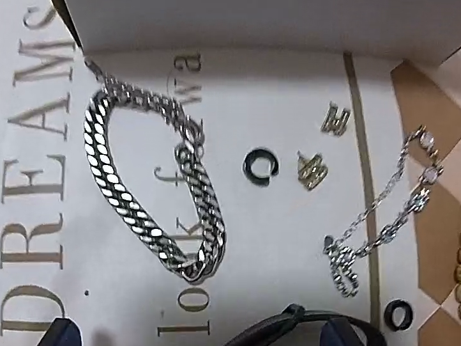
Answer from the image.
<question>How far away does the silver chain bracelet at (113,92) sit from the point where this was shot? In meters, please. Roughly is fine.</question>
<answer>0.15 m from the camera.</answer>
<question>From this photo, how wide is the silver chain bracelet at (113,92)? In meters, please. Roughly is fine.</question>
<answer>Maybe 0.04 m.</answer>
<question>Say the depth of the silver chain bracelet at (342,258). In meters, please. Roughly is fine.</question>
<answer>0.15 m or so.</answer>
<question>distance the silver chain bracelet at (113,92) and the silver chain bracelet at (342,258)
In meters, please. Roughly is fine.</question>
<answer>The distance is about 0.12 m.</answer>
